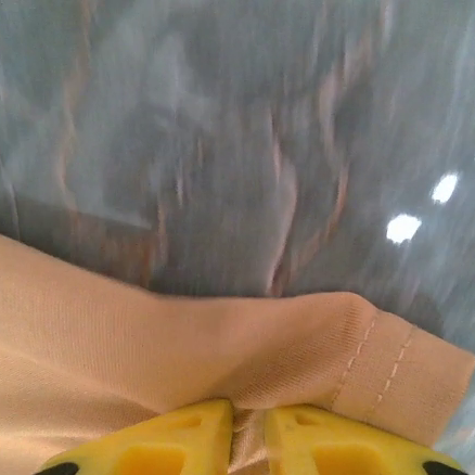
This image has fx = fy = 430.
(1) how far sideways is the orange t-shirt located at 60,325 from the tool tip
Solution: 37mm left.
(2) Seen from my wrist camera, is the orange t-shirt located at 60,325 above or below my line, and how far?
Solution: 25mm up.
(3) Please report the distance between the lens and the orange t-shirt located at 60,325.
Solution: 82mm.
